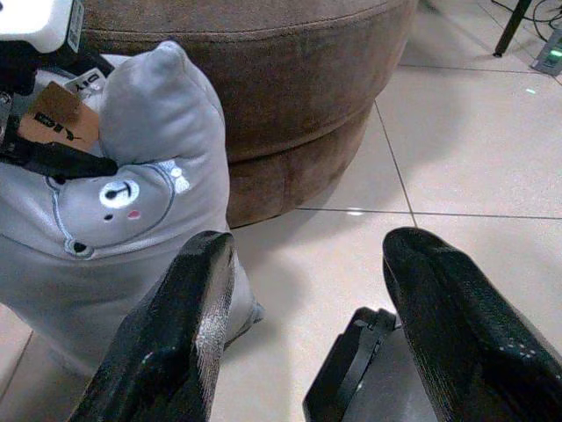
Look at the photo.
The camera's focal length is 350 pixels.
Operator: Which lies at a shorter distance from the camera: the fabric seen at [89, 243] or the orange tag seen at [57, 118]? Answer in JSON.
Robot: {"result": "orange tag"}
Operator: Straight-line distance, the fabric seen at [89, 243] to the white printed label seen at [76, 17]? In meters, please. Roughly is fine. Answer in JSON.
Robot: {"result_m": 0.14}
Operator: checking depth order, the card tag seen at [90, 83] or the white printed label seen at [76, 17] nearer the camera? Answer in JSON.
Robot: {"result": "white printed label"}
